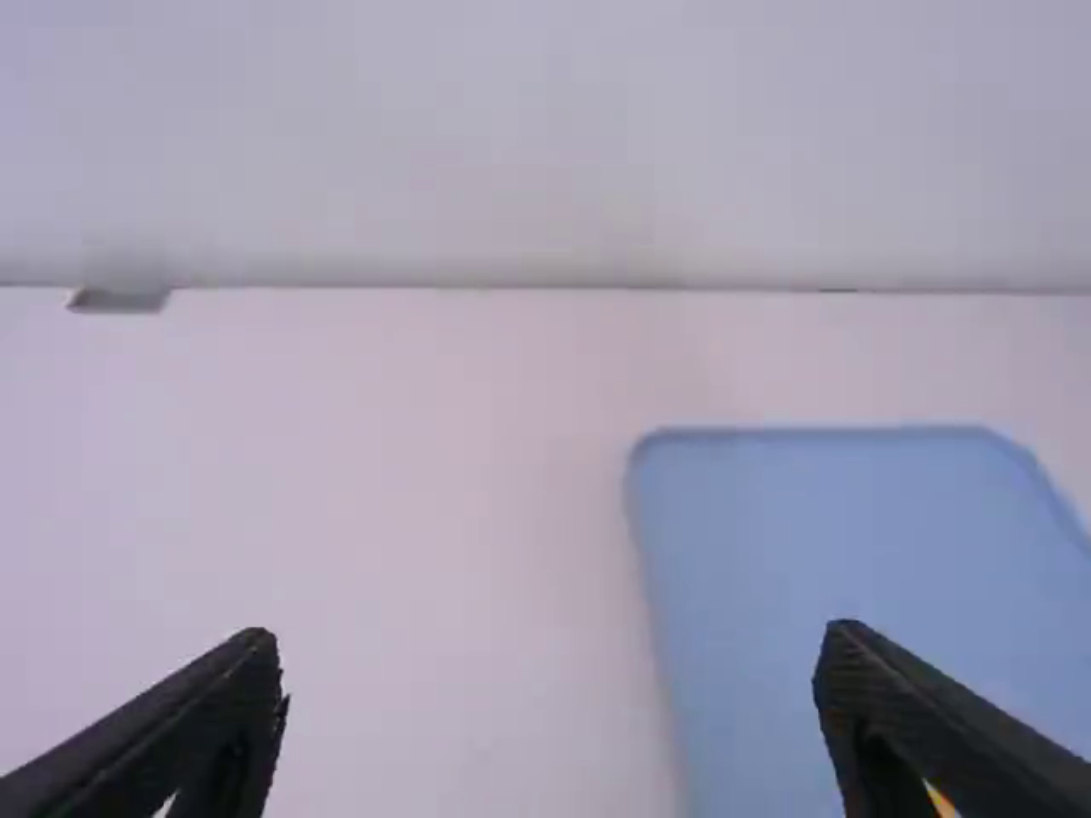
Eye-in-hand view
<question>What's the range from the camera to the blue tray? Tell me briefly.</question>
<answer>39.4 cm or so.</answer>
